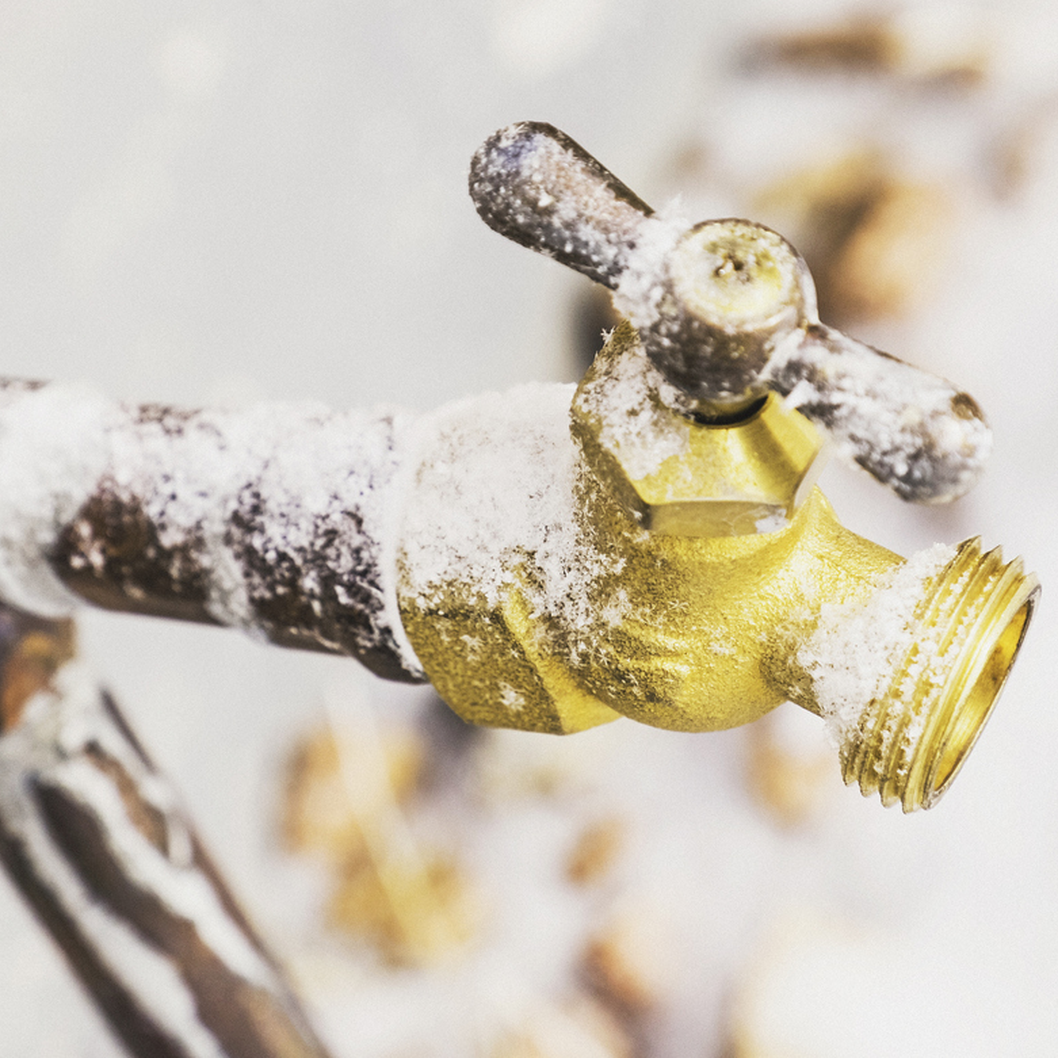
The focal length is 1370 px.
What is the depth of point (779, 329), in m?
0.12
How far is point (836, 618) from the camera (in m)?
0.15
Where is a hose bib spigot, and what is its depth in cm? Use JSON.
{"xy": [755, 496], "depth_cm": 13.3}
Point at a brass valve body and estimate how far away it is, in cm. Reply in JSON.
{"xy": [729, 600], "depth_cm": 14.7}
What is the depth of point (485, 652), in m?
0.16
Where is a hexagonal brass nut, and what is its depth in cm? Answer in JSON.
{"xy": [688, 451], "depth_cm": 13.3}
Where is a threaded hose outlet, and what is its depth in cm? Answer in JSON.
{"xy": [943, 682], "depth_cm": 13.7}
